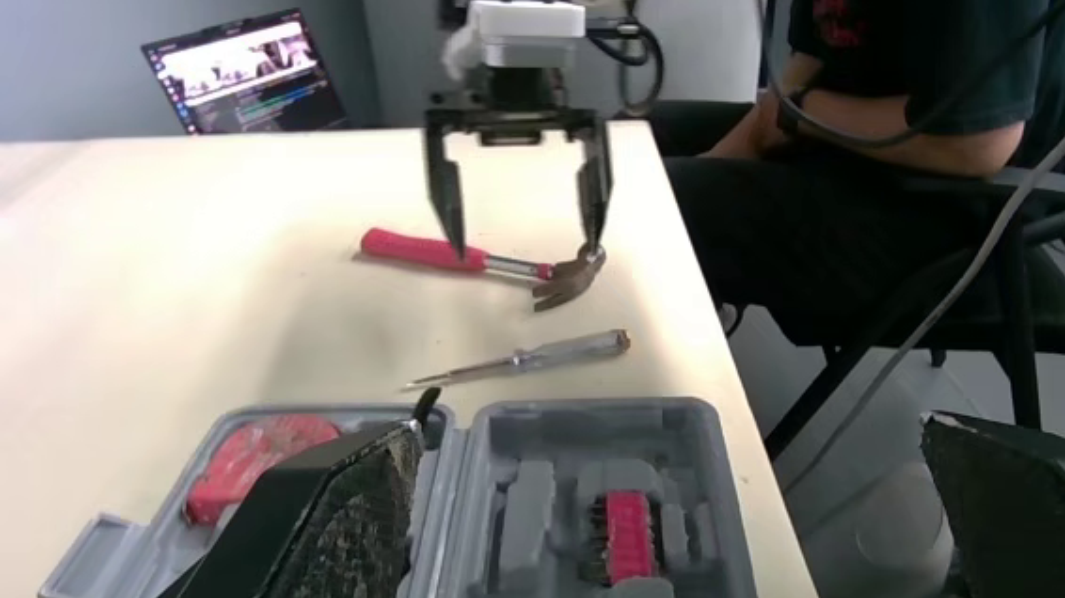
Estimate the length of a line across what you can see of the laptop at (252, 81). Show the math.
Physical span ≈ 19.2 cm
Endpoints: (169, 101), (325, 65)
Apparent span = √((325 - 169)² + (101 - 65)²) = 160 px
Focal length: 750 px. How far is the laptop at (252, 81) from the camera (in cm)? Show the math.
Depth = focal length · physical span / apparent span = 750 · 19.2 / 160 = 90.0 cm
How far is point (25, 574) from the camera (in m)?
0.294
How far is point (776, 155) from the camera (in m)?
0.889
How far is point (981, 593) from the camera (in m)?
0.088
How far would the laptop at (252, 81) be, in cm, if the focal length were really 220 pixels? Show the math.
Depth = focal length · physical span / apparent span = 220 · 19.2 / 160 = 26.4 cm
